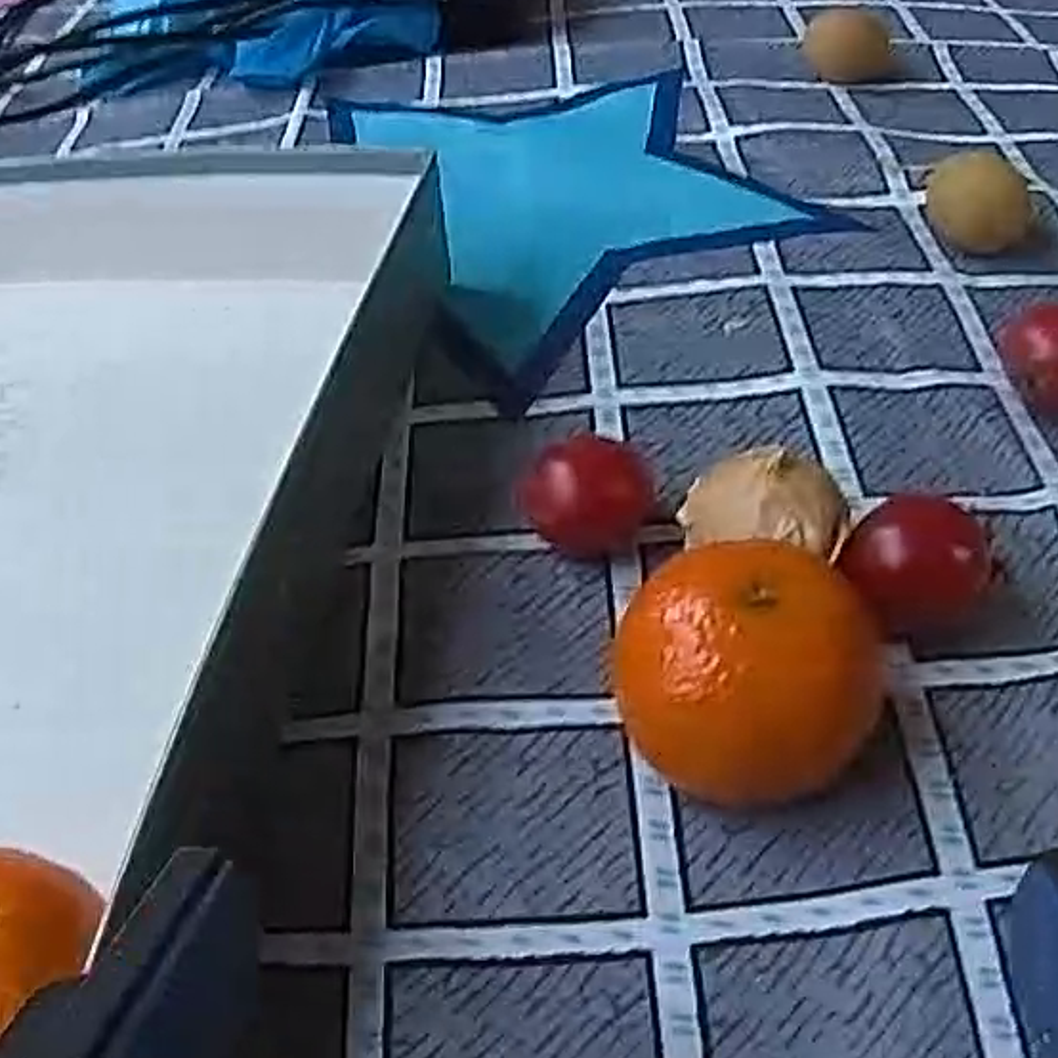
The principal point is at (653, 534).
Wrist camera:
Input: Give the position of the tangerine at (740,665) in the camera frame (x right, y down, z forward), in cm.
Output: (1.4, 1.4, 15.4)
